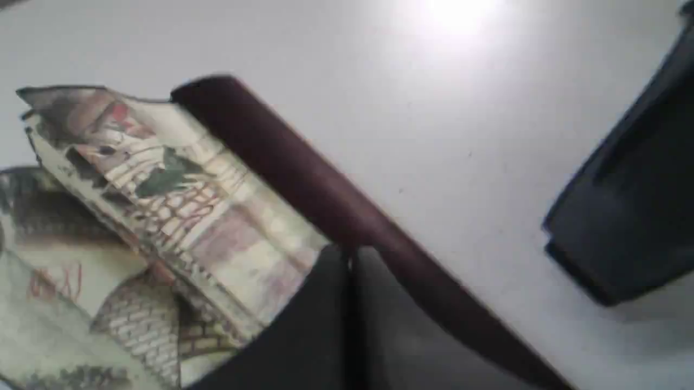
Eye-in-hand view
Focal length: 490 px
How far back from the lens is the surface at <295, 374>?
0.064 metres

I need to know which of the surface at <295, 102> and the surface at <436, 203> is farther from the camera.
the surface at <295, 102>

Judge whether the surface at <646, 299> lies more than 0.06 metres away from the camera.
yep

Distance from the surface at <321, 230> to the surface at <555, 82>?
0.146 metres

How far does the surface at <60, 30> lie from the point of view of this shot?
0.291 metres

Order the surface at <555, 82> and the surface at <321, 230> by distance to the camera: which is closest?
the surface at <321, 230>

